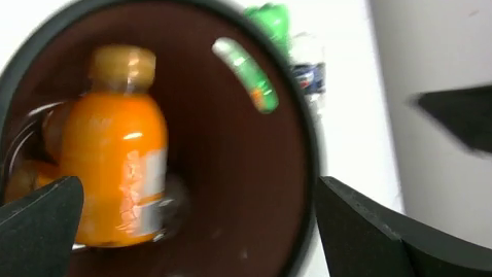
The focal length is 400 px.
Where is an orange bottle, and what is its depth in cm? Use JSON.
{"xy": [114, 129], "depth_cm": 21.5}
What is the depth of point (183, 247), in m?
0.32
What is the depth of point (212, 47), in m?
0.27
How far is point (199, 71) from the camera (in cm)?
29.3
